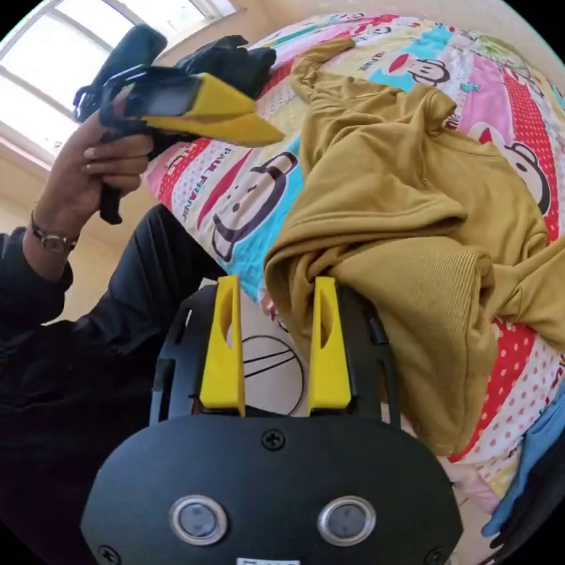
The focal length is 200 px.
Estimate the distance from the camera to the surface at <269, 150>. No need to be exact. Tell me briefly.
30cm.
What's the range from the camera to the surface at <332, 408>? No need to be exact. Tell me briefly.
6cm or so.
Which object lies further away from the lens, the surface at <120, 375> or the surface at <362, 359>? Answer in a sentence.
The surface at <120, 375> lies farther out.
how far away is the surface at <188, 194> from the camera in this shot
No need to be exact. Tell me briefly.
Looks like 36cm.
